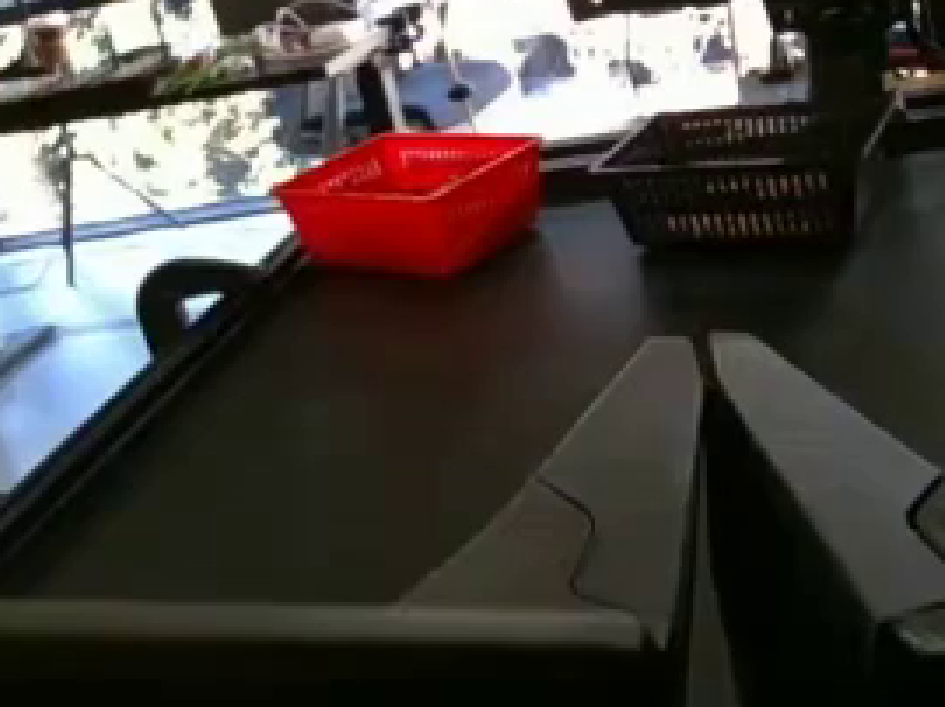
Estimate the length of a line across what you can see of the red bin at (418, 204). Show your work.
Actual size ≈ 16.5 cm
Opposite edges: (285, 204), (537, 204)
Apparent size = 537 - 285 = 252 px
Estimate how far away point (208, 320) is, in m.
0.668
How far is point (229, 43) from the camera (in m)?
2.324
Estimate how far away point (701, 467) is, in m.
0.090
